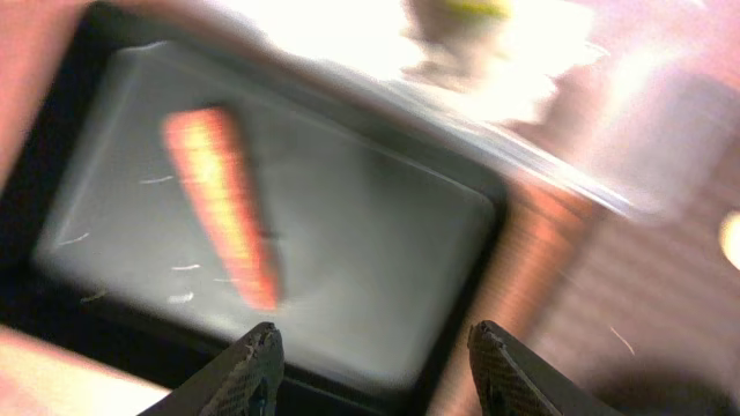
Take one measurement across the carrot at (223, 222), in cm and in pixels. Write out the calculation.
Real span ≈ 11.9 cm
Opposite edges: (194, 110), (242, 296)
Span in the image = √((242 − 194)² + (296 − 110)²) = 192 px
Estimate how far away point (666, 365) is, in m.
0.28
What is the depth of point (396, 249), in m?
0.25
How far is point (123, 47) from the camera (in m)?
0.23
